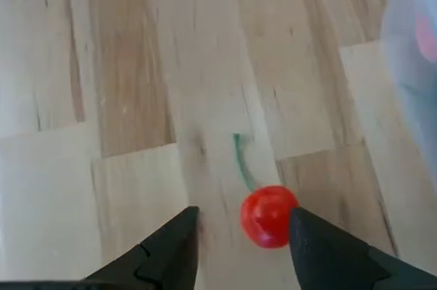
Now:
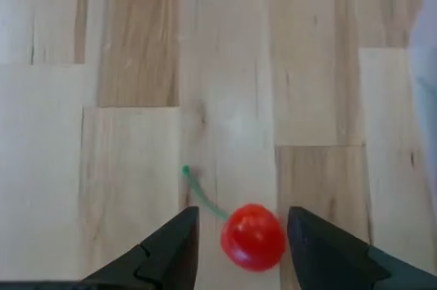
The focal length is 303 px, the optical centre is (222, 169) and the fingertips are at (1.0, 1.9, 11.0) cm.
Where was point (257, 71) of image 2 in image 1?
[244, 92]
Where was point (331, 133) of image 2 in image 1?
[327, 136]
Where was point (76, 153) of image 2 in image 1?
[92, 205]
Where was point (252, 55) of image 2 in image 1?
[236, 78]
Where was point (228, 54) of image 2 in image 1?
[214, 82]
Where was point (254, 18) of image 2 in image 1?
[232, 42]
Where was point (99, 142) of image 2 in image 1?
[110, 190]
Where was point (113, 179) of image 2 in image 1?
[128, 221]
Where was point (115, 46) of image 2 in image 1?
[109, 99]
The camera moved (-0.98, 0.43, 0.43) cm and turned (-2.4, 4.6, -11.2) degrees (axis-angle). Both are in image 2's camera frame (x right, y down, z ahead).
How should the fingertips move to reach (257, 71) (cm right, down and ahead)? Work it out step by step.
In image 1: (244, 92)
Lens distortion: small
Corrected for the turn = (244, 92) rotated by (2.4, -4.6, 11.2) degrees = (236, 82)
Parallax in x = 236 - 257 = -21 px
Pixels from centre = 236 - 222 = 14 px
Depth = (focal length × move right - pixels from centre × move ahead) / parallax = (303 × (-0.98) - 14 × 0.43) / (-21) = (-296.94 - 6.02) / (-21) = -302.96 / (-21) = 14.4 cm
Right of the camera = (x - centre x) × depth / focal length = (257 - 222) × 14.4 / 303 = 1.7 cm
Down from the camera = (y - centre y) × depth / focal length = (71 - 169) × 14.4 / 303 = -4.7 cm
From the fingertips = (right, down, depth) - fingertips = (1.7, -4.7, 14.4) - (1.0, 1.9, 11.0) = (0.7, -6.6, 3.4) cm
Is that point where the fingertips would close? no
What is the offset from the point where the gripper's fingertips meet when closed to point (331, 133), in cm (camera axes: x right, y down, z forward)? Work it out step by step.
In image 1: (327, 136)
Lens distortion: small
Corrected for the turn = (327, 136) rotated by (2.4, -4.6, 11.2) degrees = (306, 142)
Parallax in x = 306 - 331 = -25 px
Pixels from centre = 306 - 222 = 84 px
Depth = (focal length × move right - pixels from centre × move ahead) / parallax = (303 × (-0.98) - 84 × 0.43) / (-25) = (-296.94 - 36.12) / (-25) = -333.06 / (-25) = 13.3 cm
Right of the camera = (x - centre x) × depth / focal length = (331 - 222) × 13.3 / 303 = 4.8 cm
Down from the camera = (y - centre y) × depth / focal length = (133 - 169) × 13.3 / 303 = -1.6 cm
From the fingertips = (right, down, depth) - fingertips = (4.8, -1.6, 13.3) - (1.0, 1.9, 11.0) = (3.8, -3.5, 2.3) cm
Is that point where the fingertips would close? no
